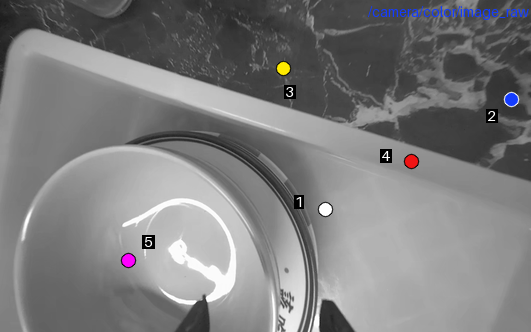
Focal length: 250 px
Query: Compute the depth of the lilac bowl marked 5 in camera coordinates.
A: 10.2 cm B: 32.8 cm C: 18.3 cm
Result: C
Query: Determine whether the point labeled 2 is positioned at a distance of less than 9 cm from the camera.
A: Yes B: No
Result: B
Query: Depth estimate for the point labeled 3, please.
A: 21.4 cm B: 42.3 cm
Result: A
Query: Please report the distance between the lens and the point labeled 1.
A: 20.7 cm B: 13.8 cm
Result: A
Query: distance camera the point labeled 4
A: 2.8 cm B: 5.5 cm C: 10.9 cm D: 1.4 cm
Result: C
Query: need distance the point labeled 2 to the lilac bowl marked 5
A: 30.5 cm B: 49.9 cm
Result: A
